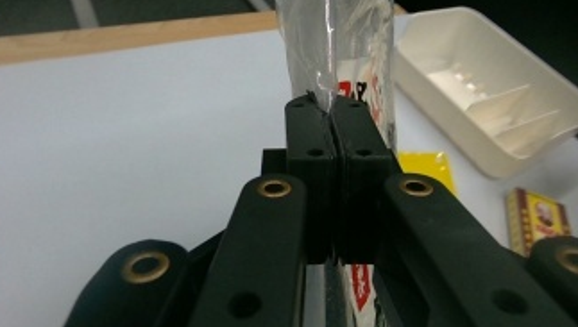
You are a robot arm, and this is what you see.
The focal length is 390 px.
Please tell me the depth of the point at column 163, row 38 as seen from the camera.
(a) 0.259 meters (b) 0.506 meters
b
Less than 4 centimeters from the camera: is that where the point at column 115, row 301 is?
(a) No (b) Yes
a
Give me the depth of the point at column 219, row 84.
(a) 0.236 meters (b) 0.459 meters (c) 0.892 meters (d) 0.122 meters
b
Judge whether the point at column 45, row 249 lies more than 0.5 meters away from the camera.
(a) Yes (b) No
b
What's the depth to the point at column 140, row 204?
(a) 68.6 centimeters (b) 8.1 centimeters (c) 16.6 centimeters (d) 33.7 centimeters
d
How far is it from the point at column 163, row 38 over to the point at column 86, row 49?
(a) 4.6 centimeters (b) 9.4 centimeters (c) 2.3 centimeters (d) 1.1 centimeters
b
